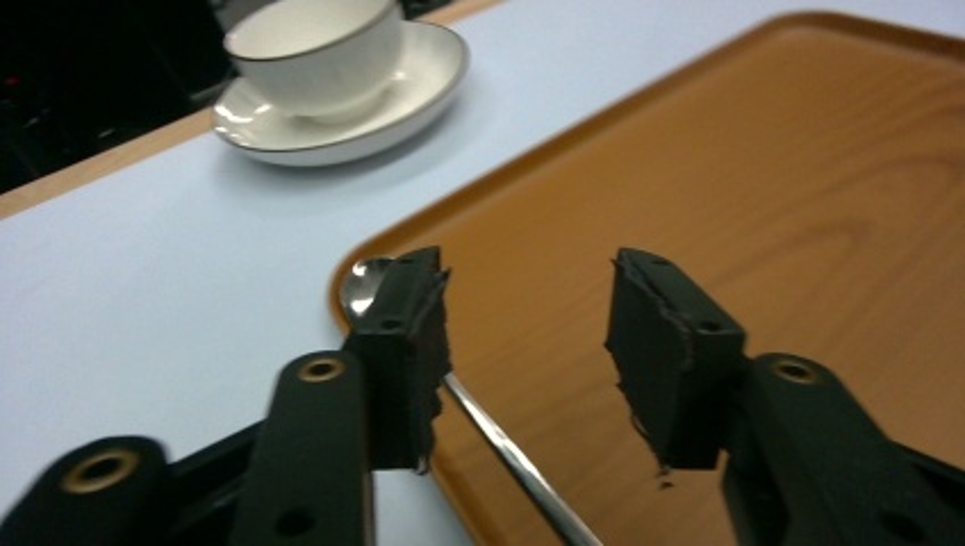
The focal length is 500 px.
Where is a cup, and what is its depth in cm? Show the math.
Location: (312, 51)
Endpoints: (233, 61), (397, 61)
Size in pixels = 397 - 233 = 164 px
Actual size: about 9.9 cm
Depth = focal length * actual size / size in pixels = 500 * 9.9 / 164 = 30.2 cm
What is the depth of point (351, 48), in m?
0.29
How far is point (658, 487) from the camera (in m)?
0.16
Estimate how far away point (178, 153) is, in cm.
37.8
